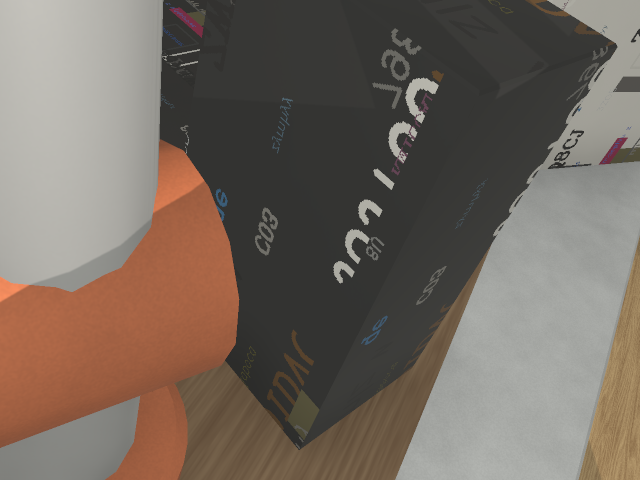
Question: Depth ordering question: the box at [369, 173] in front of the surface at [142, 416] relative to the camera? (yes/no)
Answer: Yes

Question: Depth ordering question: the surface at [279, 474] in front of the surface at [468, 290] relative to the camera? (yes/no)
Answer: Yes

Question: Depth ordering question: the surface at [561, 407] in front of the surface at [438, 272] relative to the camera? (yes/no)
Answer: No

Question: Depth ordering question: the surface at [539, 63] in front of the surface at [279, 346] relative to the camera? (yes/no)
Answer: Yes

